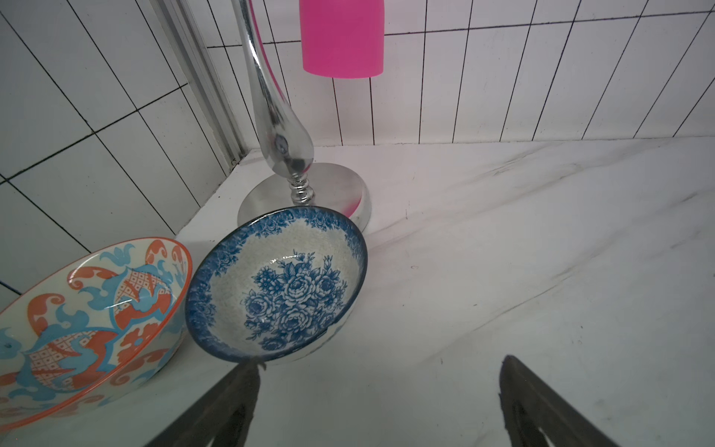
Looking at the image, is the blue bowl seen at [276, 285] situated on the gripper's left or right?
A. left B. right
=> A
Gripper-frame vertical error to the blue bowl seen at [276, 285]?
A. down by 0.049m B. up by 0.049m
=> A
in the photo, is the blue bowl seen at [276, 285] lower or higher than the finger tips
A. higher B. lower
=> A
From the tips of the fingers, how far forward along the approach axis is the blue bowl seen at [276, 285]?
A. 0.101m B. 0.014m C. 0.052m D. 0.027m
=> A
